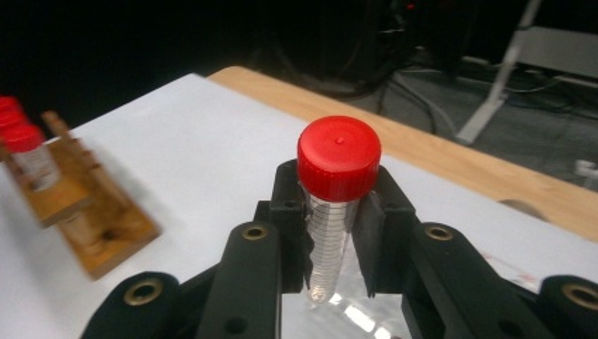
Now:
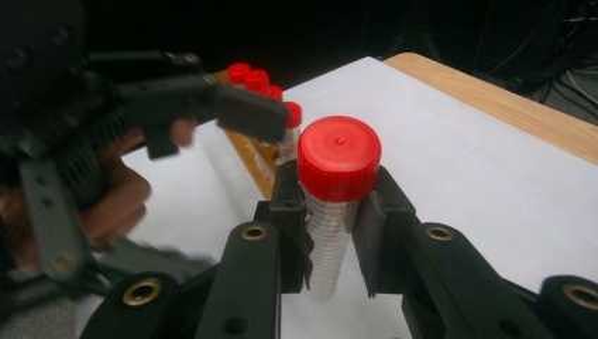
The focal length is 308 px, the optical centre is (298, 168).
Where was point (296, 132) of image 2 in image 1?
[44, 155]
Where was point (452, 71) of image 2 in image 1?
[268, 80]
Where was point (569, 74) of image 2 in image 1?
[396, 74]
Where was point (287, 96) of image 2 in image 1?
[103, 121]
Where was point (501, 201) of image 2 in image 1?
hidden
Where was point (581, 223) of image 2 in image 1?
hidden
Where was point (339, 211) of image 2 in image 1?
moved
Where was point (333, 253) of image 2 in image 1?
moved
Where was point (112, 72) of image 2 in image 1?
out of view
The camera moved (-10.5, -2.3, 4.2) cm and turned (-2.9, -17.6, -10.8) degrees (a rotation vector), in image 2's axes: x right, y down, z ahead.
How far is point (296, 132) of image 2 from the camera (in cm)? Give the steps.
Match in image 1: (44, 155)
Lens distortion: small
With the camera's turn undone = (44, 155) rotated by (2.9, 17.6, 10.8) degrees = (179, 111)
Parallax in x = 179 − 296 = -117 px
Pixels from centre = 179 − 298 = -119 px
Depth = (focal length × move right − pixels from centre × move ahead) ÷ parallax = (308 × (-10.5) − (-119) × 4.2) ÷ (-117) = (-3234 − (-499.8)) ÷ (-117) = -2734.2 ÷ (-117) = 23.4 cm
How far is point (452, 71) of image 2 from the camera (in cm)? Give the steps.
Match in image 1: (268, 80)
Lens distortion: small
With the camera's turn undone = (268, 80) rotated by (2.9, 17.6, 10.8) degrees = (383, 65)
Parallax in x = 383 − 452 = -69 px
Pixels from centre = 383 − 298 = 85 px
Depth = (focal length × move right − pixels from centre × move ahead) ÷ parallax = (308 × (-10.5) − 85 × 4.2) ÷ (-69) = (-3234 − 357) ÷ (-69) = -3591 ÷ (-69) = 52.0 cm
